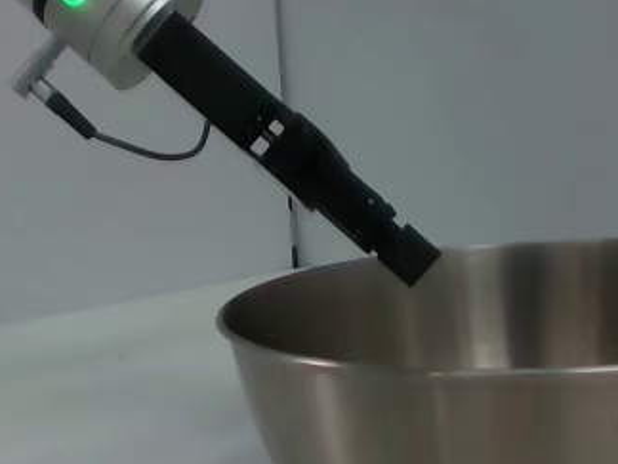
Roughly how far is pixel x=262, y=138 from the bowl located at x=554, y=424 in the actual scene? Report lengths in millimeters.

170mm

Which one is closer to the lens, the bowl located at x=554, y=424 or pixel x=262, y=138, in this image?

the bowl located at x=554, y=424

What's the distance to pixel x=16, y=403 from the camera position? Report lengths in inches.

25.9in

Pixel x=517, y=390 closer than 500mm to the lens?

yes

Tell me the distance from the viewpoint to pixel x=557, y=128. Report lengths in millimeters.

779mm

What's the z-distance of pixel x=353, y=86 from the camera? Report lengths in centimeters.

93.2cm

